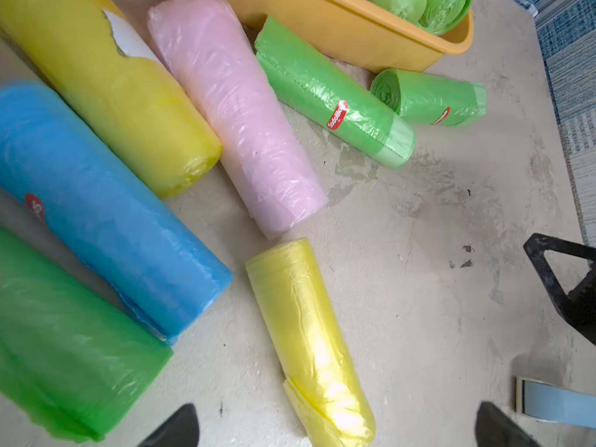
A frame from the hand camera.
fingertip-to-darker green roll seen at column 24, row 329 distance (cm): 12
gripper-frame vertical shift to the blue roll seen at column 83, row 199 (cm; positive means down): -5
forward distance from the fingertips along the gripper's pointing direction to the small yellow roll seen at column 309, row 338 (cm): 7
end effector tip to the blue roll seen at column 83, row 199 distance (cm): 14
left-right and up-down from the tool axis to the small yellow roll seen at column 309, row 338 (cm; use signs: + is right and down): -2, 4
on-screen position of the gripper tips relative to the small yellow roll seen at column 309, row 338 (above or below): below
